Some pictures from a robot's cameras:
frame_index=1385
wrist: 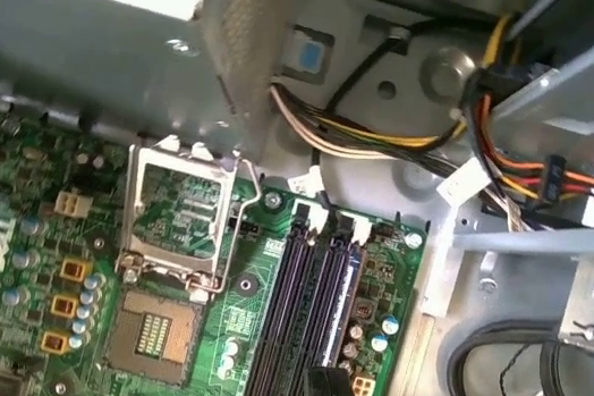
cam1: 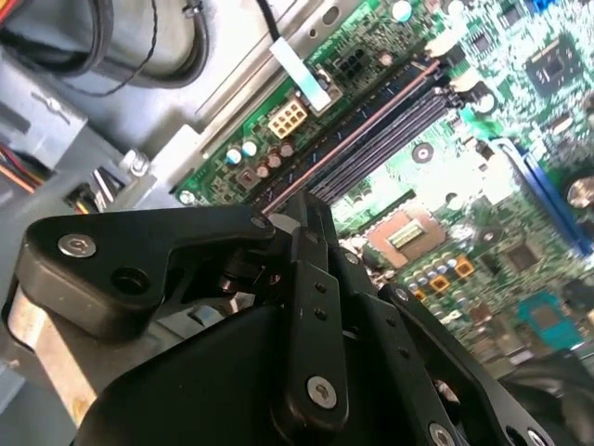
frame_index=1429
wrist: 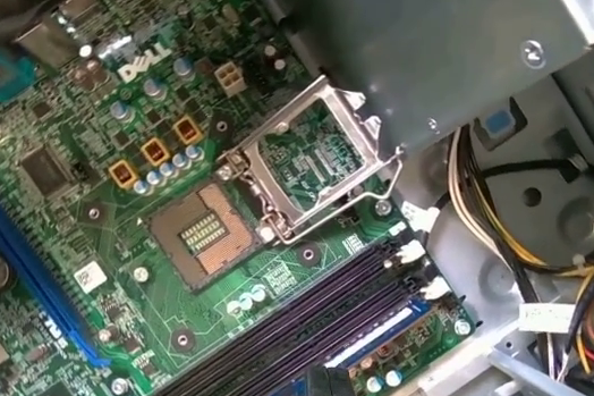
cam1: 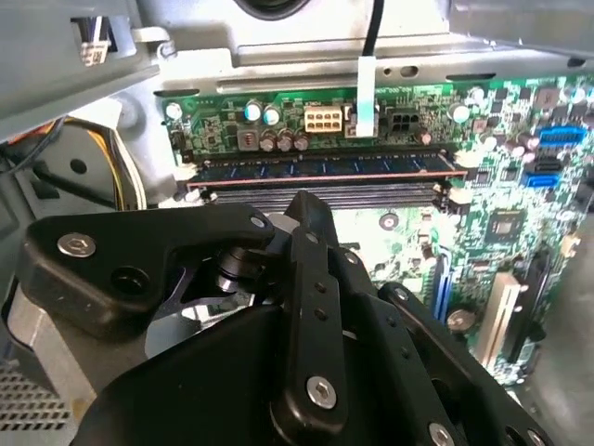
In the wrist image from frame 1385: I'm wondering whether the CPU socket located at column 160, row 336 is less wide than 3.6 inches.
Yes.
